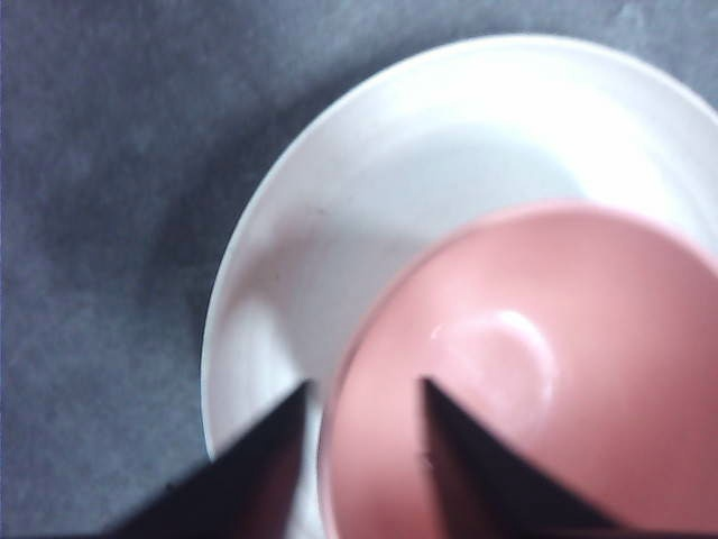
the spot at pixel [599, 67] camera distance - 0.169 metres.
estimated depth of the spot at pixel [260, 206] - 0.149 metres.
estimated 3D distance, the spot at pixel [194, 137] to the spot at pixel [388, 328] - 0.089 metres.
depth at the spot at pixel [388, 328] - 0.168 metres.
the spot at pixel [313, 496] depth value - 0.164 metres.
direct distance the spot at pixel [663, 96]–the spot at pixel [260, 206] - 0.139 metres.
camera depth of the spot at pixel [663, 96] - 0.173 metres.
